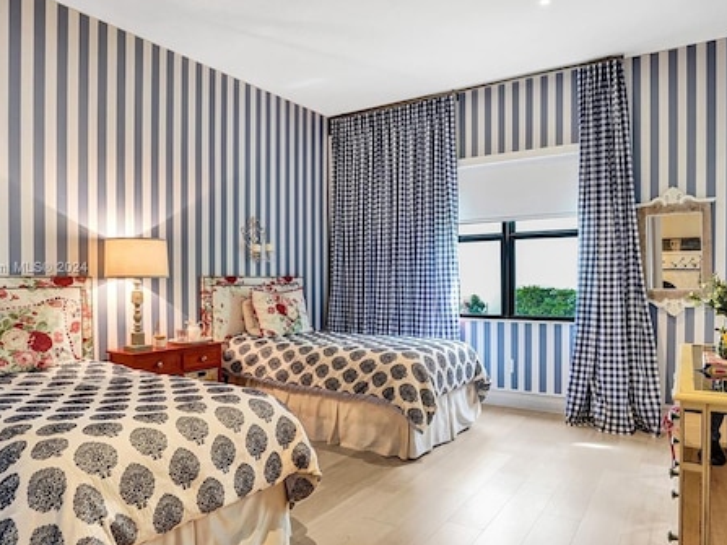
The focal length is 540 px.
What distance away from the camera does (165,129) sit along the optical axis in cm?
426

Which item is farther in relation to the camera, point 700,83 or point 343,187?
point 343,187

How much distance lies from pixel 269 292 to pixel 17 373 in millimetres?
2111

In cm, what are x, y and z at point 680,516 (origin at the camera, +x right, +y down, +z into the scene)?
(94, 72, 153)

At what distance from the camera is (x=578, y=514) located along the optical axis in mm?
2623

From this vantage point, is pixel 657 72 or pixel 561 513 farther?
pixel 657 72

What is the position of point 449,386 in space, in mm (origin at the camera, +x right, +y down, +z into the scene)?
(619, 810, 3808)

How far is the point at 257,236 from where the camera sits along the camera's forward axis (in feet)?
16.4

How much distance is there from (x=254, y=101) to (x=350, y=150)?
1100mm

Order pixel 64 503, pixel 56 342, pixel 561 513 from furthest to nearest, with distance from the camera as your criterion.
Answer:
pixel 56 342, pixel 561 513, pixel 64 503

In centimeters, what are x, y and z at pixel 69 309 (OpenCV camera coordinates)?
(-181, 23, 346)

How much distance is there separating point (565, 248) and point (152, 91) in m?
3.55

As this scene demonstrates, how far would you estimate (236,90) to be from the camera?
480 cm

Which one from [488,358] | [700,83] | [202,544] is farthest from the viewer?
[488,358]

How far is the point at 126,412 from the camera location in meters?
2.12

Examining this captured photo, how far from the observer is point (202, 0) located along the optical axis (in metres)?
3.42

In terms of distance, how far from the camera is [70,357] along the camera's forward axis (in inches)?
128

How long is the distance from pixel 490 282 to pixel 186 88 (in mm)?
3081

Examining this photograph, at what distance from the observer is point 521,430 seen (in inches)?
160

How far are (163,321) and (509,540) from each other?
296 cm

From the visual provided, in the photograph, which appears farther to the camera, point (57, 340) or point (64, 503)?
point (57, 340)

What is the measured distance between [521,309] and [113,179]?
343 centimetres

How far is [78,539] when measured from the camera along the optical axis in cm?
162
